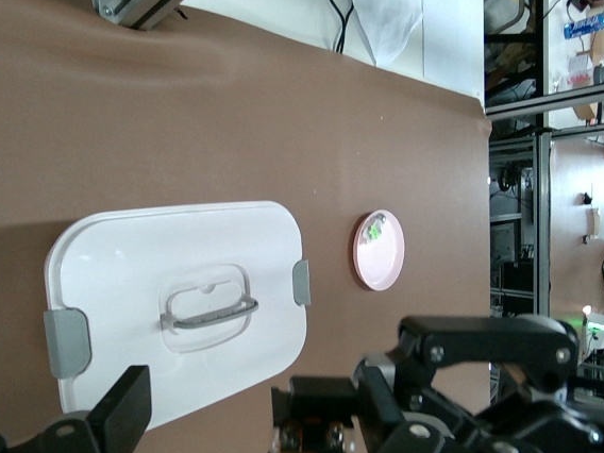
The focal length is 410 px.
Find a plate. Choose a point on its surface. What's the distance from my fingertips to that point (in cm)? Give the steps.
Where the fingertips would meet: at (252, 394), depth ~ 16.4 cm
Plate: at (378, 244), depth ~ 93.8 cm
Ahead = object depth - fingertip depth = 93.8 - 16.4 = 77.4 cm
Right of the fingertips ~ 23.6 cm
Down from the fingertips ~ -5.0 cm
Straight-line distance = sqrt(ahead**2 + right**2 + down**2) = sqrt(77.4**2 + 23.6**2 + (-5.0)**2) = 81.1 cm
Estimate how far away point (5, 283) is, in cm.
48.2
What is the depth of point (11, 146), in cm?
48.2
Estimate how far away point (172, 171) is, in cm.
62.0
